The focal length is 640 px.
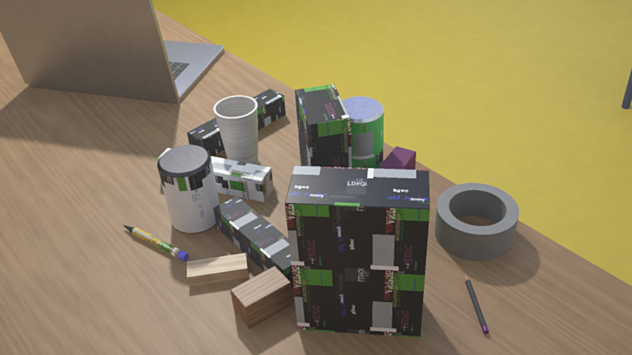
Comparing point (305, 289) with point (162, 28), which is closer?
point (305, 289)

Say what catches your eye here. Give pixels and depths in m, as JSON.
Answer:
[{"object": "block", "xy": [262, 297], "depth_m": 0.769}, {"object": "cup", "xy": [238, 128], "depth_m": 0.980}, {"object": "marker", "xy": [158, 243], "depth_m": 0.899}]

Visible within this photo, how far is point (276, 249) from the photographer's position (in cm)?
83.6

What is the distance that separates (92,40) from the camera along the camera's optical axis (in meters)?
1.171

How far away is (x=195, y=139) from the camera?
105.4 cm

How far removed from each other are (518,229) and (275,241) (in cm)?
34.0

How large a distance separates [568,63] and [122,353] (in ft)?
7.578

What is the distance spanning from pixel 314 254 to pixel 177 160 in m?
0.287

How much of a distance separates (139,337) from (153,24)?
1.854ft

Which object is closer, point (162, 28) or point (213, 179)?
point (213, 179)

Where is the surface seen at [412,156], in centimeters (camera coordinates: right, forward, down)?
(14.9, 98.9, -3.2)

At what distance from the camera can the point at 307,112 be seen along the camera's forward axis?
849 millimetres

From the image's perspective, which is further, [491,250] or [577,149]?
[577,149]

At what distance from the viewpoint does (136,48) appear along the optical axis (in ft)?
3.787

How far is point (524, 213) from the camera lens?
188.3 cm

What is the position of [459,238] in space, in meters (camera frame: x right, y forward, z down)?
(0.188, 0.842, 0.080)

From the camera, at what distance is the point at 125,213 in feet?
3.186

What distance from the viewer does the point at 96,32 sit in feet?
3.789
